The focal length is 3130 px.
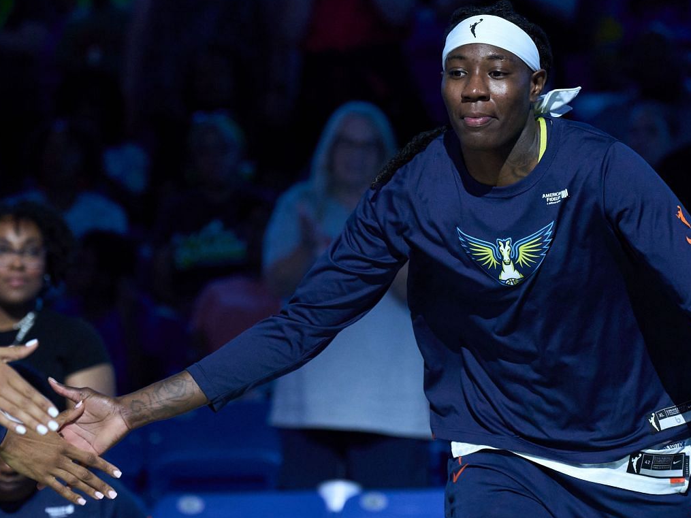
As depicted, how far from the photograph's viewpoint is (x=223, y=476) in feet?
48.6

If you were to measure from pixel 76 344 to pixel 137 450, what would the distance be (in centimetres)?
368

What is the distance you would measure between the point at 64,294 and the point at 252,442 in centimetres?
185

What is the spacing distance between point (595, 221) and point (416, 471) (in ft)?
17.7

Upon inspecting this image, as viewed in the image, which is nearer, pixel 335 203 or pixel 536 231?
pixel 536 231

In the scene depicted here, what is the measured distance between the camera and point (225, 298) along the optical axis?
15.1 m

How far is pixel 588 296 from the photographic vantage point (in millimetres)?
7796

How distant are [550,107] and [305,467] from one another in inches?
208

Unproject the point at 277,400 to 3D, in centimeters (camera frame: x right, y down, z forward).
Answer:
(-29, 60, 1330)

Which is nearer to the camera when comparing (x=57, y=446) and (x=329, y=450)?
(x=57, y=446)

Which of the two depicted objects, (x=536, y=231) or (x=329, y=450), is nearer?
(x=536, y=231)

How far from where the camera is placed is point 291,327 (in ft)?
26.7

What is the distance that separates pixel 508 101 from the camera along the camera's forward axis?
25.5 feet

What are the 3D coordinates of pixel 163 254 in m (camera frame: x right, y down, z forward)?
(-0.95, -0.02, 16.26)

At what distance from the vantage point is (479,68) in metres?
7.82

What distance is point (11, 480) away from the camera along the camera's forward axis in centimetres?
1001

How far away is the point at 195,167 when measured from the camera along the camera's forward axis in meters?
16.3

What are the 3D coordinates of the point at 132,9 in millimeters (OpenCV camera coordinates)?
(-1204, -1408, 17699)

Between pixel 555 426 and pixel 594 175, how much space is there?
632 millimetres

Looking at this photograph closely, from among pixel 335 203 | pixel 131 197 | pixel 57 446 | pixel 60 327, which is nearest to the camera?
pixel 57 446

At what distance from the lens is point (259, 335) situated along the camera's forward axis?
26.6ft

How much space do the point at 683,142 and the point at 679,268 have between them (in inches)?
335

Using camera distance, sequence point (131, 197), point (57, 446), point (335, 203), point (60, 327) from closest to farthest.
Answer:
point (57, 446), point (60, 327), point (335, 203), point (131, 197)
